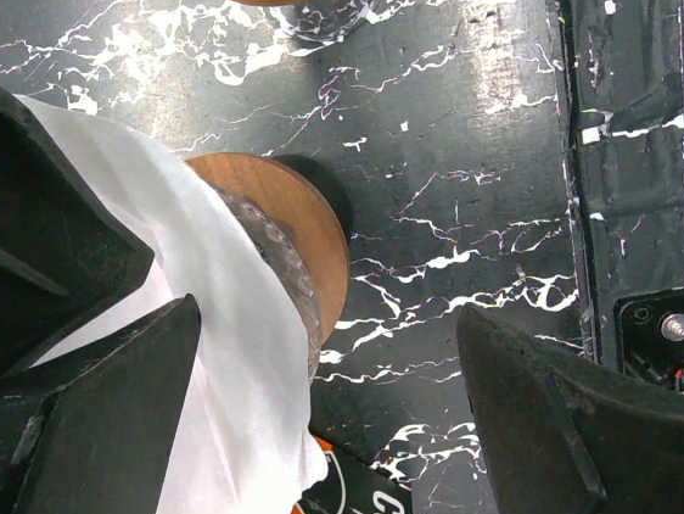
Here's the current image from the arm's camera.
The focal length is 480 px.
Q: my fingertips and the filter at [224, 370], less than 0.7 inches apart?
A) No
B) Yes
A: A
